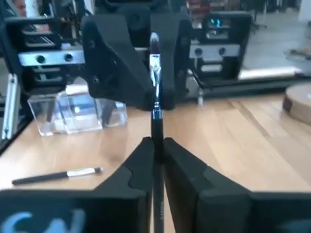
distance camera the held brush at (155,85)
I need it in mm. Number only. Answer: 105
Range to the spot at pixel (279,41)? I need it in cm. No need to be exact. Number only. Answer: 414
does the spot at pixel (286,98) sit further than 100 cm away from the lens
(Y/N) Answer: N
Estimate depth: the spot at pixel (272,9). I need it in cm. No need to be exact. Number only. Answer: 419
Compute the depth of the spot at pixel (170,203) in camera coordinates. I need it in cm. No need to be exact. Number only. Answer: 9
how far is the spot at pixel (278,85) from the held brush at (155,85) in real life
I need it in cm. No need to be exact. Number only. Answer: 54
